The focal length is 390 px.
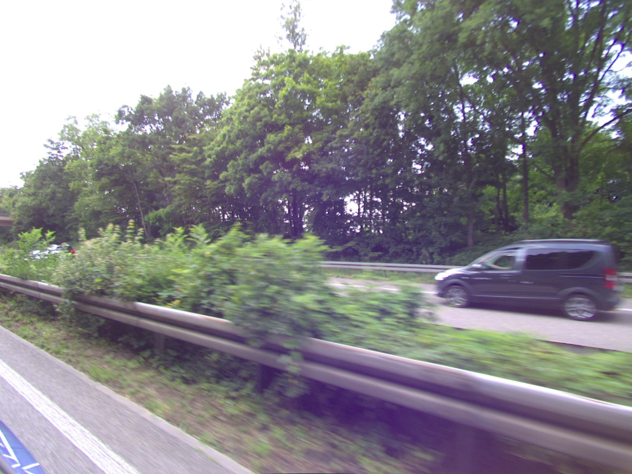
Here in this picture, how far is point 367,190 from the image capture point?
22732mm

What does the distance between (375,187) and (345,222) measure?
106 inches

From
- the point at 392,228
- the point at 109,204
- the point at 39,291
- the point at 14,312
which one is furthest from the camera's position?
the point at 109,204

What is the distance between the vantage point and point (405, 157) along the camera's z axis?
2069cm

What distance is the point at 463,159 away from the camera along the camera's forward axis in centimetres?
1985

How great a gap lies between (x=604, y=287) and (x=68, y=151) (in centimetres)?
6871

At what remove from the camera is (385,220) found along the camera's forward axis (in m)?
22.2

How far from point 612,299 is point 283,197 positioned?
17282 mm

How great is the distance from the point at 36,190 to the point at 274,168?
5451cm

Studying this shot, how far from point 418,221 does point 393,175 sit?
110 inches

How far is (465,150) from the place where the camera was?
20.0 metres

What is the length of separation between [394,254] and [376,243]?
138 centimetres

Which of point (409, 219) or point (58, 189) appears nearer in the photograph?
point (409, 219)

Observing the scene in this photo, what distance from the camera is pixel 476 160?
22284mm

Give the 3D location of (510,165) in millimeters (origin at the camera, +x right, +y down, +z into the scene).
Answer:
(9081, -3212, 18427)

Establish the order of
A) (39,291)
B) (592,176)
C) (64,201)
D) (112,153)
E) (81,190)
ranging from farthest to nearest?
1. (64,201)
2. (81,190)
3. (112,153)
4. (592,176)
5. (39,291)

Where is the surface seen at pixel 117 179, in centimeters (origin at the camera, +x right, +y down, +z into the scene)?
(-2327, -651, 4605)

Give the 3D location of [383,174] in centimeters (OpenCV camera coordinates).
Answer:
(343, -305, 1998)

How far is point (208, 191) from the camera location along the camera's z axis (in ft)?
101

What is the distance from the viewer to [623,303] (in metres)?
8.38

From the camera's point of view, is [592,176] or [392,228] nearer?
[592,176]

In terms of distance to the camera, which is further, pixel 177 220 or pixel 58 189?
pixel 58 189

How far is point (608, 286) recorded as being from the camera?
28.2ft
